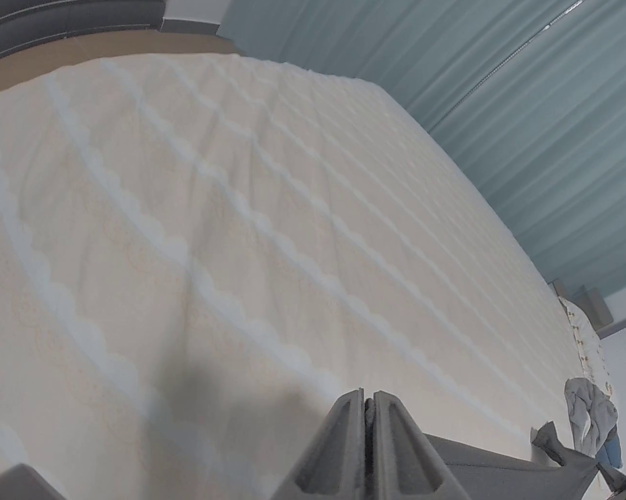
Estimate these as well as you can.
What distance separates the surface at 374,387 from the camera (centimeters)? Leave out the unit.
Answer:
18.0
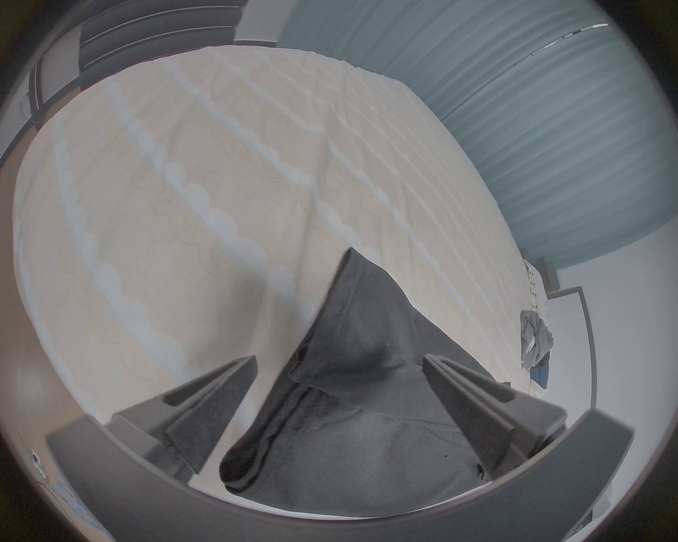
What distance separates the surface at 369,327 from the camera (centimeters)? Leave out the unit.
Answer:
14.3
